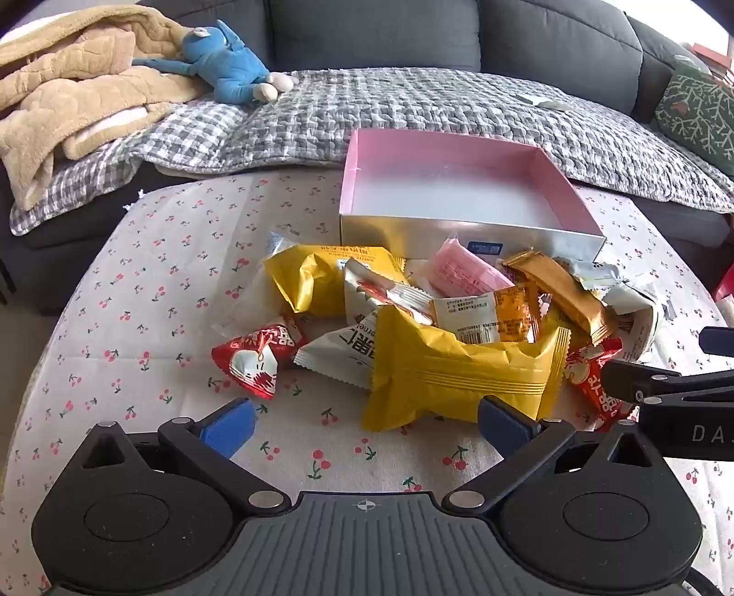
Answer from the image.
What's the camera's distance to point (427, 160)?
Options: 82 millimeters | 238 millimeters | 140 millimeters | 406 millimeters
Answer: 406 millimeters
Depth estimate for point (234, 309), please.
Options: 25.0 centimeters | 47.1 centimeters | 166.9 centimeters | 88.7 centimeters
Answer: 25.0 centimeters
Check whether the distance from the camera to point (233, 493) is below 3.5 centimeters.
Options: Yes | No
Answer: No
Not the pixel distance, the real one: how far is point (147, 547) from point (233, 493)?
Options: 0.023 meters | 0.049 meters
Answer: 0.023 meters
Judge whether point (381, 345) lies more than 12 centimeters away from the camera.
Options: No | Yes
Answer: Yes
